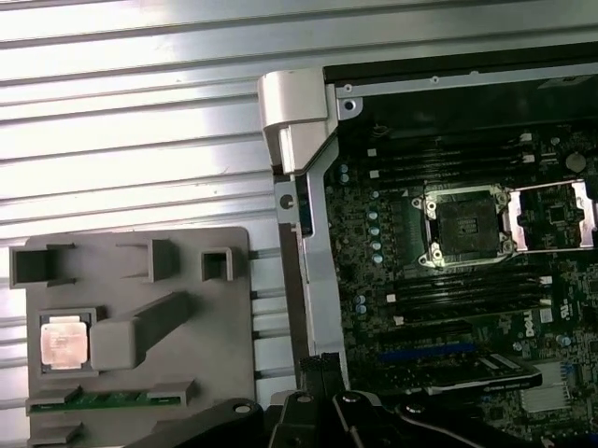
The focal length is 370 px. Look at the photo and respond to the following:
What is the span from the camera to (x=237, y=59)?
37.7 cm

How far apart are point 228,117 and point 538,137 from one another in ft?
1.013

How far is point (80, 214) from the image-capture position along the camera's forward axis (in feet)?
1.213

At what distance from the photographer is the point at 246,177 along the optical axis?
37.4cm

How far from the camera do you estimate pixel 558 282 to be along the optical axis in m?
0.358

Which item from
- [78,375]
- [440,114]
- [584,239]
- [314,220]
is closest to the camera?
[314,220]

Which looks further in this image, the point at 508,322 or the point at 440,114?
the point at 508,322

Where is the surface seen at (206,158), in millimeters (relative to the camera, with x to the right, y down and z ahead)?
(-92, -70, 373)

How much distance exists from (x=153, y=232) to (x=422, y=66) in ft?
0.929

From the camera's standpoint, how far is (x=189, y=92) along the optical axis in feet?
1.229

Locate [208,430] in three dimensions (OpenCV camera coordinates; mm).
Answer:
(-22, 51, 93)

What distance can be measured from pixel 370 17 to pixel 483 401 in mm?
399

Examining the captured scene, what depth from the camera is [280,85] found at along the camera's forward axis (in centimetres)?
20.5

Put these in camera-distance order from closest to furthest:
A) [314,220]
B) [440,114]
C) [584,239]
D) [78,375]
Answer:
[314,220]
[440,114]
[584,239]
[78,375]

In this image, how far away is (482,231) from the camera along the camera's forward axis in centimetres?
35.4

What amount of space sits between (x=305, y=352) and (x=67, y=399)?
0.223 metres

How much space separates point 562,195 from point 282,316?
30.1cm

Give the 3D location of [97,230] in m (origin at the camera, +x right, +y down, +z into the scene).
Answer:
(-0.200, 0.002, 0.370)

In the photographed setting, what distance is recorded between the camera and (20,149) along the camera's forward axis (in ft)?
1.213

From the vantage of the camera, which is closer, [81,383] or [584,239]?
[584,239]

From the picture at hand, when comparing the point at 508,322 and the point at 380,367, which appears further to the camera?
the point at 508,322

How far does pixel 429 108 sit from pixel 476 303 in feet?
0.652

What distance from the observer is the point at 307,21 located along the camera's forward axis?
379 millimetres
